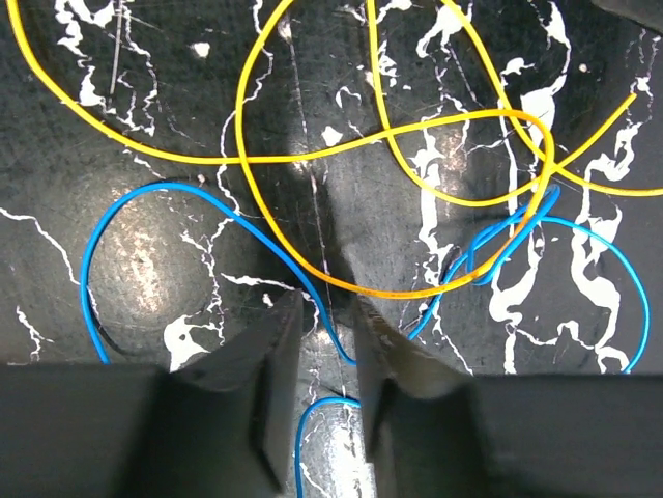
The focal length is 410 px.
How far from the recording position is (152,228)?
13.5cm

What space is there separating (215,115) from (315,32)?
4.2cm

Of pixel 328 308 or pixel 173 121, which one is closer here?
pixel 173 121

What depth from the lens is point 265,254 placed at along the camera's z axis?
0.145m

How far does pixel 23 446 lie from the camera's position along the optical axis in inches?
1.16

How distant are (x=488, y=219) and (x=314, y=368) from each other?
0.091m

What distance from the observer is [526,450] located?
0.030 meters

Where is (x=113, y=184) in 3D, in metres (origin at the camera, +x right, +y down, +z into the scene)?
(-0.071, -0.022, 0.129)

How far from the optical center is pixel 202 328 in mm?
148

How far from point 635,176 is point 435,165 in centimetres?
9.0

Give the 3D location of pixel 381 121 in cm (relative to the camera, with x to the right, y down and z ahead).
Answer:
(1.7, -4.4, 13.7)

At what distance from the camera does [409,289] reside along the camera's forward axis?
0.524 ft

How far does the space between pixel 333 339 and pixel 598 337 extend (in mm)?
126

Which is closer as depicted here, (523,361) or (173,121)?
(173,121)

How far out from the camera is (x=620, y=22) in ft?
0.484

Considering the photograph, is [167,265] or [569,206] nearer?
[167,265]

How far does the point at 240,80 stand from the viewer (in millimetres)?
126

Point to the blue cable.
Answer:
(124, 197)
